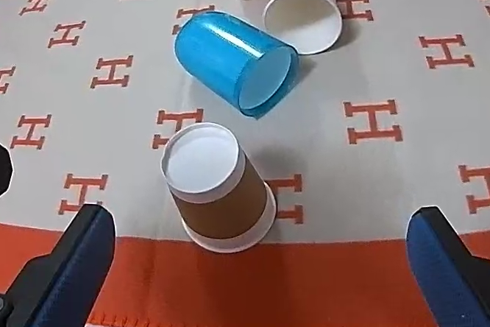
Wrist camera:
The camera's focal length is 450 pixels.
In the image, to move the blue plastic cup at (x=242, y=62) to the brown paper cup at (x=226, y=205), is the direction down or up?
down
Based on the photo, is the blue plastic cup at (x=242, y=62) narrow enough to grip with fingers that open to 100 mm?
yes
